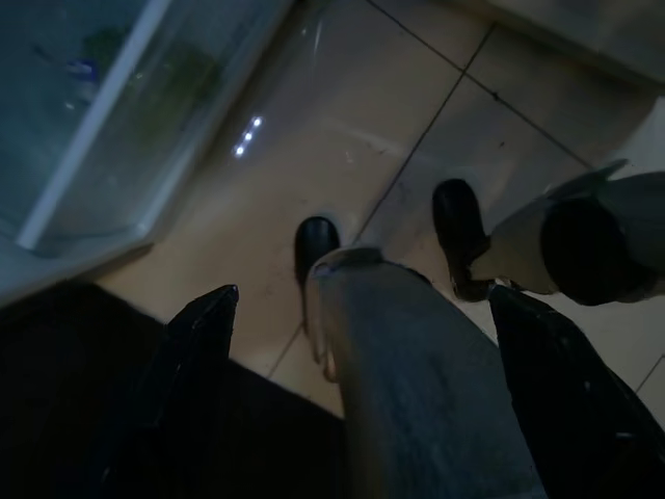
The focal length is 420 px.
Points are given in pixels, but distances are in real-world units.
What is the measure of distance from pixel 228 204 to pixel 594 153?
568mm

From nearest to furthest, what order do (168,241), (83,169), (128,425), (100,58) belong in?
(128,425), (83,169), (100,58), (168,241)

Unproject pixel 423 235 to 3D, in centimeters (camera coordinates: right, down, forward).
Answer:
(14.2, -2.0, 64.8)

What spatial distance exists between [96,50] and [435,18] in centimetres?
44.4

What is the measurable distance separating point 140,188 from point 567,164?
609 mm

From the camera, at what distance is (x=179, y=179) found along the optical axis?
21.14 inches

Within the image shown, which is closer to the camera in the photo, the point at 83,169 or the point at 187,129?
the point at 83,169

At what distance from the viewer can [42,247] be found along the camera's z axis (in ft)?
1.051

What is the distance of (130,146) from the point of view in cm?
37.1

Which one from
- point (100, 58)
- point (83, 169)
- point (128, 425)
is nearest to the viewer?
point (128, 425)

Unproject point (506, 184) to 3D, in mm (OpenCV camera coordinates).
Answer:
(269, -98, 638)

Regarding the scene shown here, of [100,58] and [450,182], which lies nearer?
[100,58]

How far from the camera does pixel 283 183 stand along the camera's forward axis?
615 millimetres

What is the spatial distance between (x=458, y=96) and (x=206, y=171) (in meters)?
0.385

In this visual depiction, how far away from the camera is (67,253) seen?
359 millimetres

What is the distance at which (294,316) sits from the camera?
65.4 centimetres

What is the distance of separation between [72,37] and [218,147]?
0.206 m

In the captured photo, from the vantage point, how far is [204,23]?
1.180 ft

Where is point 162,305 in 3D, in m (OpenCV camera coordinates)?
(-0.258, 0.086, 0.627)

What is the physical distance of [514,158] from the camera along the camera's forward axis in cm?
63.1

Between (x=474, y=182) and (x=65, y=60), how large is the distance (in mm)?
560

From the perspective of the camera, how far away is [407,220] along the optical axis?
642 millimetres
